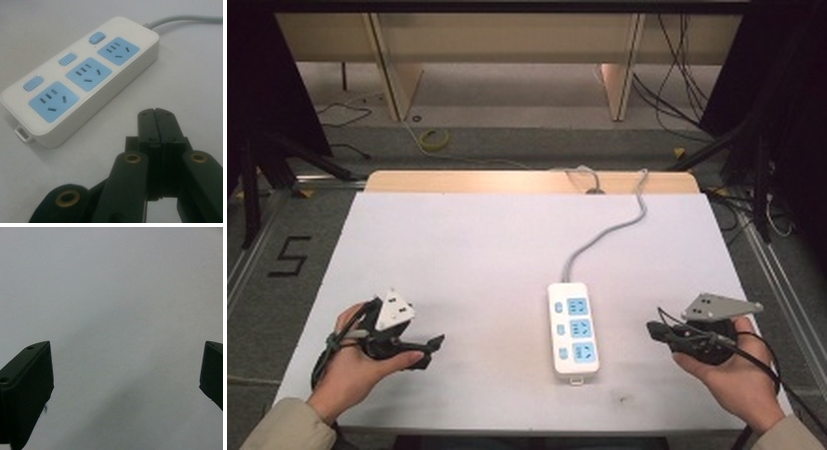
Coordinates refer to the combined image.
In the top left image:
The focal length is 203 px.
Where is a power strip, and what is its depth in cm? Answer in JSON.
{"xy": [79, 79], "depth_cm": 19.2}
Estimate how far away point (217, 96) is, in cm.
21.6
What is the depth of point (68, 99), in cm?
17.9
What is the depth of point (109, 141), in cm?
18.9
